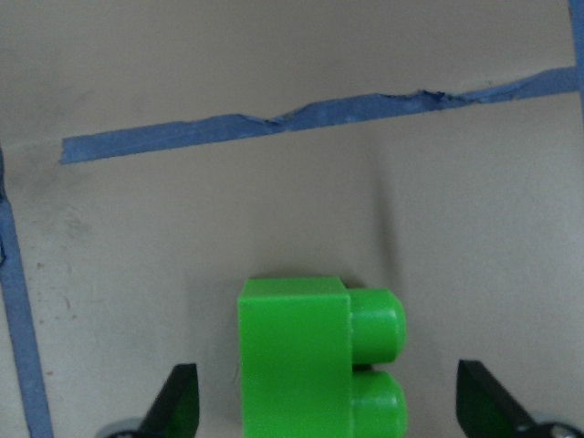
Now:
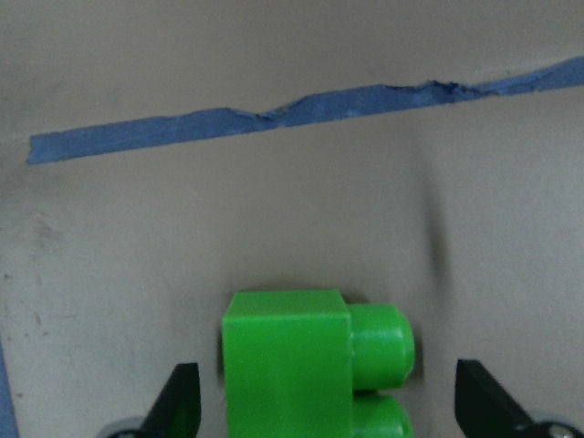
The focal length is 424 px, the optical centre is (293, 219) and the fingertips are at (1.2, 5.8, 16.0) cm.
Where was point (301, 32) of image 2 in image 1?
[306, 46]
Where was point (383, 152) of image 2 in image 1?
[379, 154]
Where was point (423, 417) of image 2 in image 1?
[417, 393]
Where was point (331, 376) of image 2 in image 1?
[332, 351]
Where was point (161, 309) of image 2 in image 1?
[179, 294]
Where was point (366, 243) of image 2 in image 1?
[363, 234]
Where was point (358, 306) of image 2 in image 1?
[356, 290]
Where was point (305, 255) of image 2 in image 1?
[308, 246]
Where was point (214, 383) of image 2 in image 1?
[228, 360]
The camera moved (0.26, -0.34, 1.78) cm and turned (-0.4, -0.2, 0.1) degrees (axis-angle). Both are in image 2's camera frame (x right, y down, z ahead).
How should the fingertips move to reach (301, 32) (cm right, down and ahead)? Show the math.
In image 1: (306, 46)
Lens distortion: small, but the point shifts too little to triangulate reliably
Estimated depth ≈ 14.9 cm
Right of the camera = (x - centre x) * depth / focal length = (301 - 293) * 14.9 / 424 = 0.3 cm
Down from the camera = (y - centre y) * depth / focal length = (32 - 219) * 14.9 / 424 = -6.6 cm
From the fingertips = (right, down, depth) - fingertips = (0.3, -6.6, 14.9) - (1.2, 5.8, 16.0) = (-0.9, -12.4, -1.1) cm
Between the fingers? no
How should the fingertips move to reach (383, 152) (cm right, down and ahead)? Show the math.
In image 1: (379, 154)
Lens distortion: small
Without the rotation = (379, 154) rotated by (0.4, 0.2, -0.1) degrees = (381, 151)
Shift in x = 381 - 383 = -2 px, too small to triangulate
Estimated depth ≈ 15.3 cm
Right of the camera = (x - centre x) * depth / focal length = (383 - 293) * 15.3 / 424 = 3.2 cm
Down from the camera = (y - centre y) * depth / focal length = (152 - 219) * 15.3 / 424 = -2.4 cm
From the fingertips = (right, down, depth) - fingertips = (3.2, -2.4, 15.3) - (1.2, 5.8, 16.0) = (2.0, -8.2, -0.7) cm
Between the fingers? no
